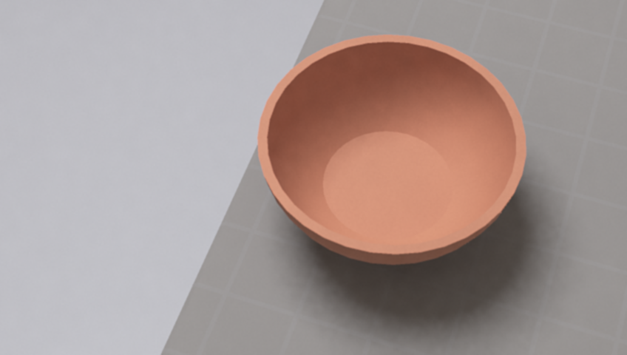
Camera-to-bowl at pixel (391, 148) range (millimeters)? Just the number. 361
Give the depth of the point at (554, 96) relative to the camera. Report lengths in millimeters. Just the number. 377
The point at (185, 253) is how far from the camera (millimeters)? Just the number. 1381
